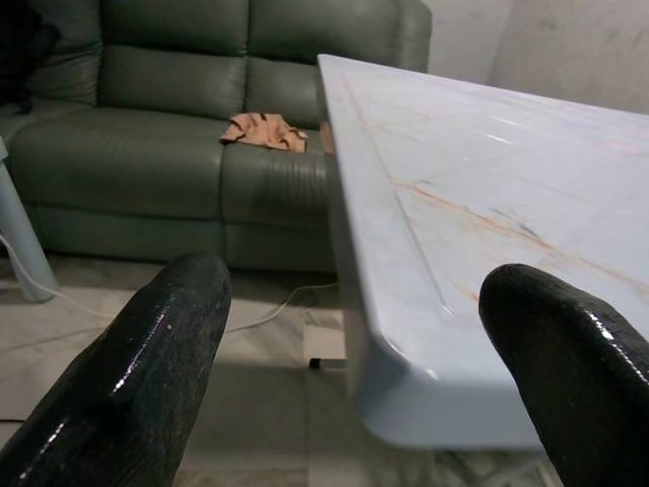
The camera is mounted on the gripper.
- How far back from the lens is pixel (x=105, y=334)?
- approximately 2.6 inches
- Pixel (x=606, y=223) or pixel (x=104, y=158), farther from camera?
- pixel (x=104, y=158)
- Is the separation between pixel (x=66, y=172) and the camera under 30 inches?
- no
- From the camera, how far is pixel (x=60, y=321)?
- approximately 41.4 inches
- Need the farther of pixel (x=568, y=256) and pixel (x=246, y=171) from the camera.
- pixel (x=246, y=171)
